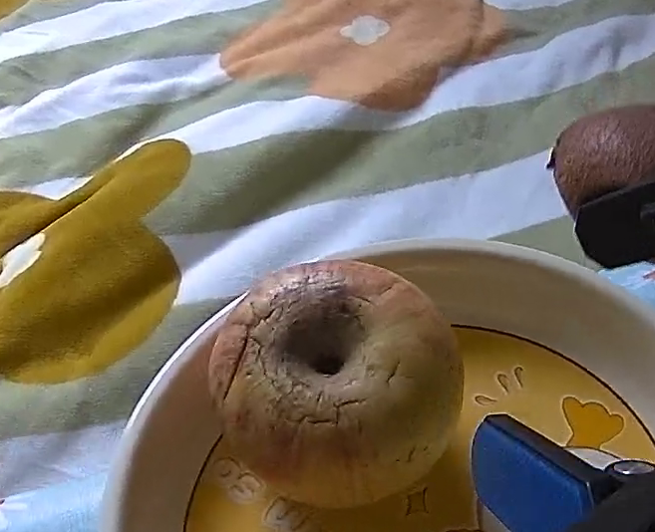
If you measured straight from point (643, 127) to point (489, 133) with a ruler, what would you get? A rough figure will do. Answer in a sentence.

The distance separating point (643, 127) and point (489, 133) is roughly 0.45 m.

Which is nearer to the camera, would you say: point (78, 432) or point (268, 519)? Answer in a sentence.

Between point (268, 519) and point (78, 432), the nearer to the camera turns out to be point (268, 519).

Estimate how far from the lens point (530, 280) is. A rough figure will do. Answer in a sentence.

In camera coordinates, point (530, 280) has a depth of 0.25 m.

Can you see whether point (489, 133) or point (643, 127) is farther from the camera? Answer in a sentence.

As for point (489, 133) and point (643, 127), the farther away is point (489, 133).

Point (11, 390) — depth? A rough figure will do. Answer in a sentence.

Point (11, 390) sits 0.46 m from the camera.

For the log: distance between point (11, 390) and point (268, 519)? A rough figure will do. Answer in a sentence.

From point (11, 390) to point (268, 519) it is 0.30 m.

What distance is point (532, 330) from the camera at? A rough figure will do. Answer in a sentence.

Relative to the camera, point (532, 330) sits at a depth of 0.26 m.

